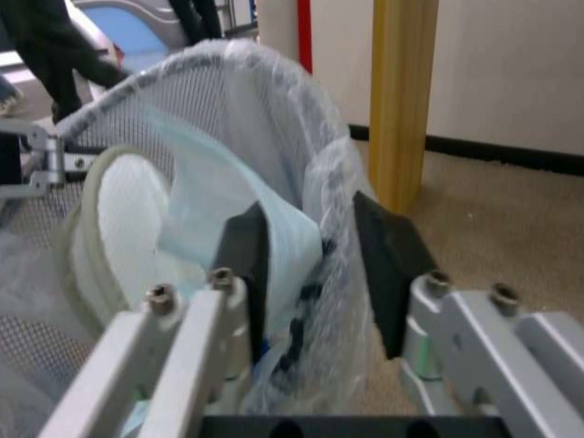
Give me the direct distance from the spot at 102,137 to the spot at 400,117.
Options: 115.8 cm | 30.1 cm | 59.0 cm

59.0 cm

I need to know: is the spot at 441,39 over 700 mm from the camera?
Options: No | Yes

Yes

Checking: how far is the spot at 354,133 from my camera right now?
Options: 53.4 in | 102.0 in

53.4 in

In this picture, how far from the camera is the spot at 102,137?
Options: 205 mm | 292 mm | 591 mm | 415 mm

205 mm

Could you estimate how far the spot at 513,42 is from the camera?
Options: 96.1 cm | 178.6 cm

96.1 cm

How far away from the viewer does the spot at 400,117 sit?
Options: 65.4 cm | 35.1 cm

65.4 cm

